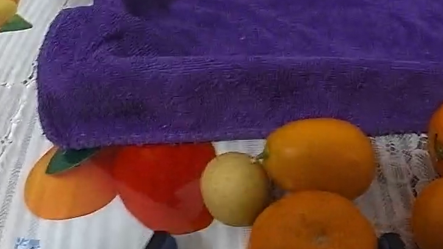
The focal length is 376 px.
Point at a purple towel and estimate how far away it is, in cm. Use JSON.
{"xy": [311, 12], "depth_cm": 21.8}
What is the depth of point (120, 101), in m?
0.13
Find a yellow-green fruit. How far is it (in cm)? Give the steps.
Location: (233, 188)
Edge pixels: (212, 216), (256, 161)
Apparent size = sqrt((256 - 212)^2 + (216 - 161)^2) = 70 px
True size: about 2.4 cm
Depth = focal length * true size / apparent size = 376 * 2.4 / 70 = 12.9 cm
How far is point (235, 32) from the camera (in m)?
0.19
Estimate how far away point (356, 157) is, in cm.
12.7
